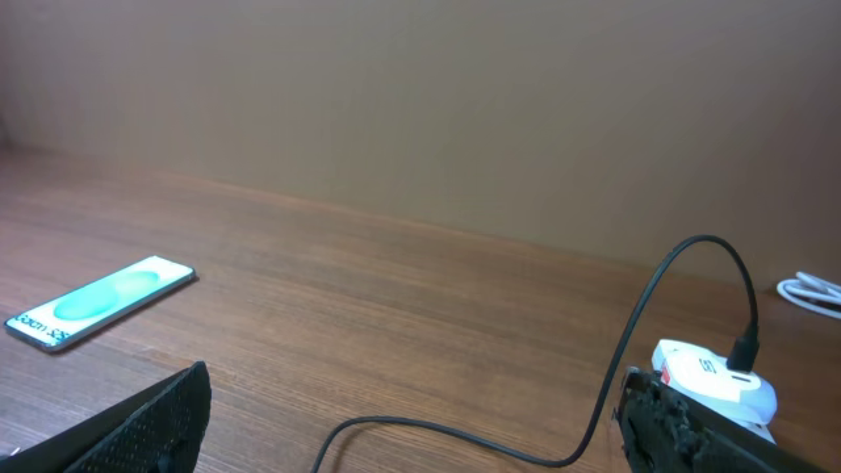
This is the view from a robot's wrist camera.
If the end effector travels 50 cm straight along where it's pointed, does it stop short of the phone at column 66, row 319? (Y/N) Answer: N
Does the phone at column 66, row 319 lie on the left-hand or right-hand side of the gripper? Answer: left
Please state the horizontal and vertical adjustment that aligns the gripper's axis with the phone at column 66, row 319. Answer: 30.5 cm left; 14.7 cm down
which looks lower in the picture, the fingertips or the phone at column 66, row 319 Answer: the fingertips
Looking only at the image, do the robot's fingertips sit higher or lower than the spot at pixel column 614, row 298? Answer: lower
